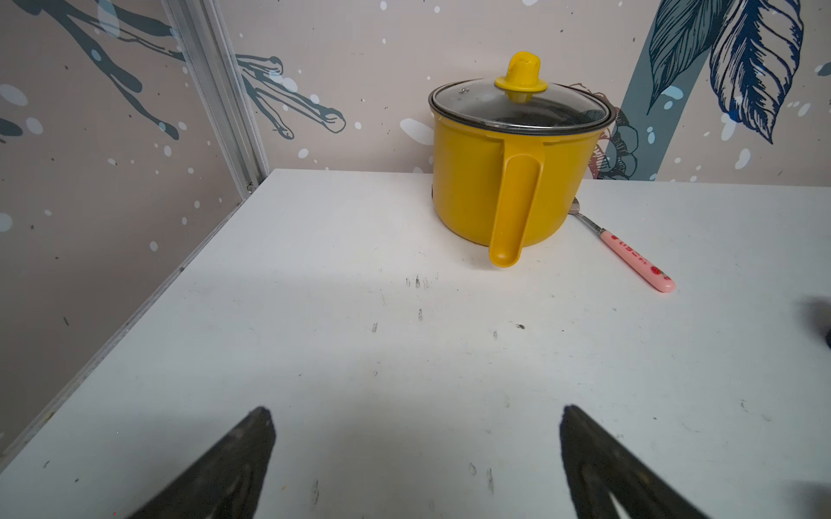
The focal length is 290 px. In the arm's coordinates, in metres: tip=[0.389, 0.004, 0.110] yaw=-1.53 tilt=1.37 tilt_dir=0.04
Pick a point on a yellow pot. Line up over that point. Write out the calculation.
Yellow pot: at (507, 180)
Where the gripper would land: (412, 509)
Gap right in the image ~ 0.071 m
Gap up in the image ~ 0.161 m
Image right, in the arm's axes = (cos(yaw), sin(yaw)) = (cos(-1.53), sin(-1.53)) = (0.041, -0.999)
Image up, in the arm's axes = (-sin(yaw), cos(yaw)) = (0.999, 0.041)
Move = gap right * image right + gap up * image up = 0.071 * (0.041, -0.999) + 0.161 * (0.999, 0.041) = (0.164, -0.064) m
New position = tip + move = (0.389, 0.004) + (0.164, -0.064) = (0.553, -0.060) m
Length of the move = sqrt(0.164**2 + (-0.064)**2) = 0.176 m
Already lined up (within 0.02 m)? 0.176 >= 0.02, so no
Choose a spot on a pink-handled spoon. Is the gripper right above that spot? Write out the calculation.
Pink-handled spoon: at (630, 256)
Where the gripper would land: (412, 509)
Gap right in the image ~ 0.218 m
Gap up in the image ~ 0.184 m
Image right, in the arm's axes = (cos(yaw), sin(yaw)) = (cos(-1.53), sin(-1.53)) = (0.041, -0.999)
Image up, in the arm's axes = (-sin(yaw), cos(yaw)) = (0.999, 0.041)
Move = gap right * image right + gap up * image up = 0.218 * (0.041, -0.999) + 0.184 * (0.999, 0.041) = (0.193, -0.210) m
New position = tip + move = (0.389, 0.004) + (0.193, -0.210) = (0.582, -0.206) m
Length of the move = sqrt(0.193**2 + (-0.210)**2) = 0.285 m
Lined up (within 0.02 m)? 0.285 >= 0.02, so no
